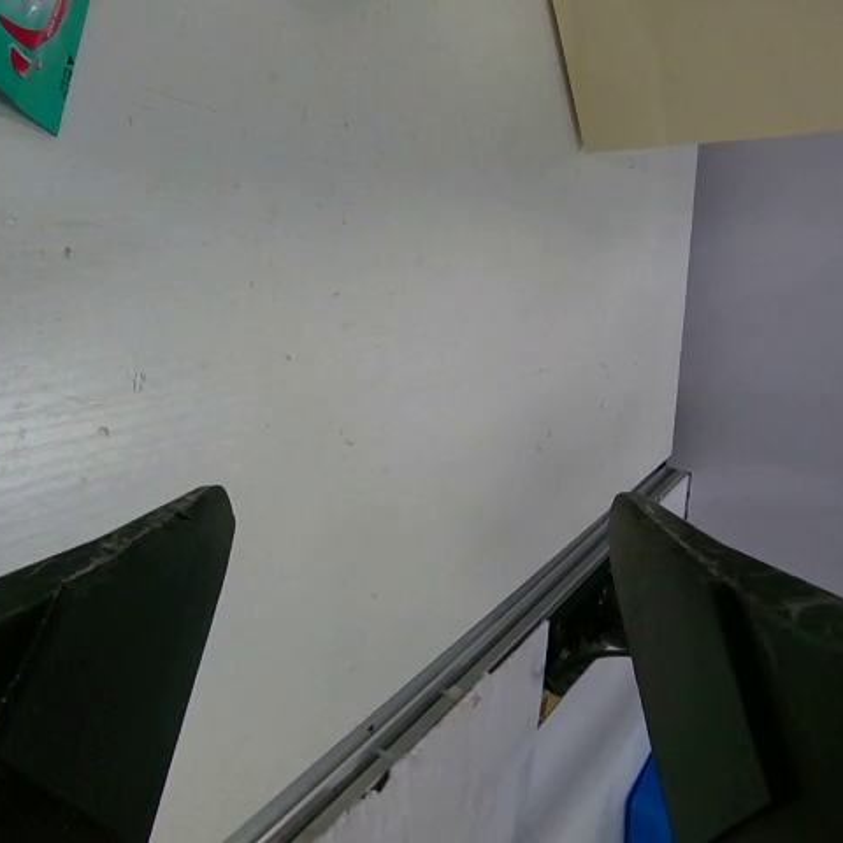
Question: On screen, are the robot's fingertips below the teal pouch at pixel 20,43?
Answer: Yes.

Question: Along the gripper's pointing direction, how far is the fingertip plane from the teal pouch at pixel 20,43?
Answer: Something like 9.6 cm.

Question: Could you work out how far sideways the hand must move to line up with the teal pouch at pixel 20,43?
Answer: Should be 9.8 cm to the left.

